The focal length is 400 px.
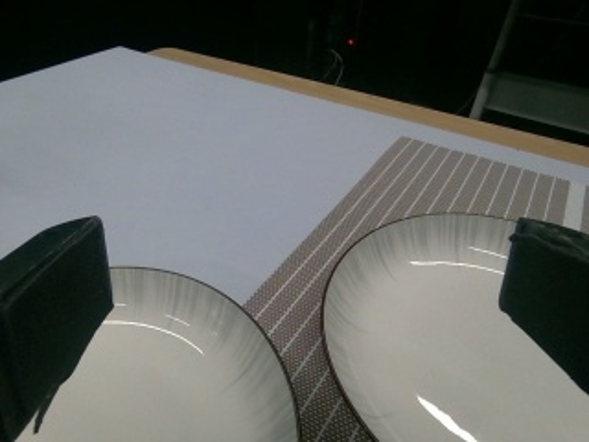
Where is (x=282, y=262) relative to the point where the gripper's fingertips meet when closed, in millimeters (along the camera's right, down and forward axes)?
(-11, 21, 156)

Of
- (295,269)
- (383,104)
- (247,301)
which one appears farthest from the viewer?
(383,104)

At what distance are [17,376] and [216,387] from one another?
13.5 cm

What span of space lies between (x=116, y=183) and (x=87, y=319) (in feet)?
0.930

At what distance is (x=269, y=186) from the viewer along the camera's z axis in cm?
33.8

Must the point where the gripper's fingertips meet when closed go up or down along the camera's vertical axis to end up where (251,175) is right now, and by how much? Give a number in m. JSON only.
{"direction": "up", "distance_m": 0.046}

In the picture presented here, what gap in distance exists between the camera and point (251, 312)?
234mm

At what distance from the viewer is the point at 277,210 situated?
0.311 metres

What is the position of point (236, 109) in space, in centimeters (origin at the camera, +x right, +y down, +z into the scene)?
(-6.7, -12.9, 45.9)

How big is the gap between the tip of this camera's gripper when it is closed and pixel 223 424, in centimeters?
10.6

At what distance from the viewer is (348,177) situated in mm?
352

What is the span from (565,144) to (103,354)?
0.490m

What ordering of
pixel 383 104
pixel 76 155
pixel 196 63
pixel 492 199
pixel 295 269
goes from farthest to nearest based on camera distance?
pixel 196 63 → pixel 383 104 → pixel 76 155 → pixel 492 199 → pixel 295 269

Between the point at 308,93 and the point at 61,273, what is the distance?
1.698 ft

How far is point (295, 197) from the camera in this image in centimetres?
32.7

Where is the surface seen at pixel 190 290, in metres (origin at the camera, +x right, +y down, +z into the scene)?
(-0.052, 0.035, 0.197)

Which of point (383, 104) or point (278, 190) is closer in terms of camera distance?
point (278, 190)

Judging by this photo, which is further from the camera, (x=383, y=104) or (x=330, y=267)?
(x=383, y=104)

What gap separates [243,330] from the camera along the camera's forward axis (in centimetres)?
18.2

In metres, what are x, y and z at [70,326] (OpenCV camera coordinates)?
(-0.042, 0.020, 0.072)

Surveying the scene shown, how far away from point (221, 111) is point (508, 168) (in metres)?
0.298

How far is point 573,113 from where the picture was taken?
1.425 meters

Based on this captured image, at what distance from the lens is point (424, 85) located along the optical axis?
1675 millimetres

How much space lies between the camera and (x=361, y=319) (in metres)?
0.233

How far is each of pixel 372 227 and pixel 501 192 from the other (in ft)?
0.405

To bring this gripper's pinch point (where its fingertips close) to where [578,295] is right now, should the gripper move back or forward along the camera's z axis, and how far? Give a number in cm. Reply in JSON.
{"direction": "back", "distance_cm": 4.5}

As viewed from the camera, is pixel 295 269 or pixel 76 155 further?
pixel 76 155
